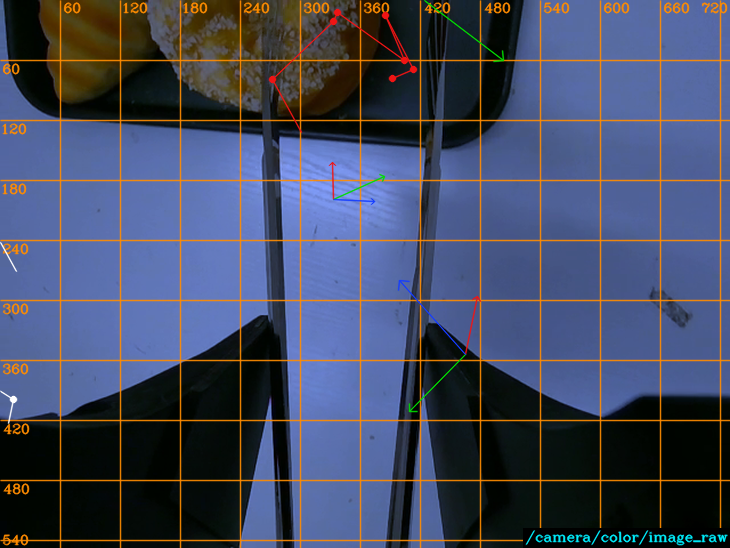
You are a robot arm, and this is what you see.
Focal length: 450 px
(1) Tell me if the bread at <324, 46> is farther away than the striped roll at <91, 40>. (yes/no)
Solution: no
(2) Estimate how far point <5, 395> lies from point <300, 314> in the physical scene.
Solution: 12.0 inches
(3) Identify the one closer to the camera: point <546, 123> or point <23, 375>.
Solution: point <546, 123>
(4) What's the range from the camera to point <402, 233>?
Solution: 12.0 inches
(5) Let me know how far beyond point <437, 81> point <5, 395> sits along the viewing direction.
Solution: 5.2 inches
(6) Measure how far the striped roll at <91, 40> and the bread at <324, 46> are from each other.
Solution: 6.5 inches
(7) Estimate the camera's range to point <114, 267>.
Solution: 14.0 inches
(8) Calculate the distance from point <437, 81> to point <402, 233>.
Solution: 3.9 inches
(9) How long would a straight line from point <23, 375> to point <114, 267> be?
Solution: 5.9 inches
